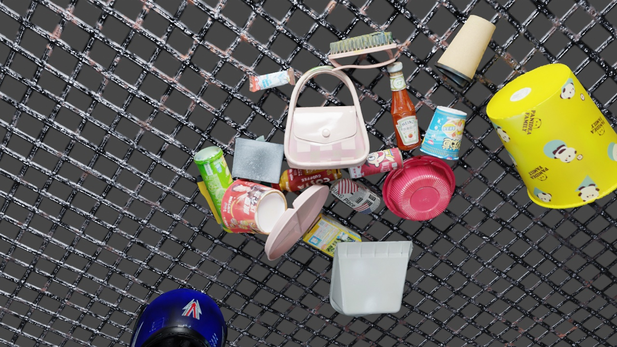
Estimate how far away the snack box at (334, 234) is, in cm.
120.9
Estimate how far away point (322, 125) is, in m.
0.97
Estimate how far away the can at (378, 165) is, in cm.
109.8
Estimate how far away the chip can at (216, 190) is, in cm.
110.1
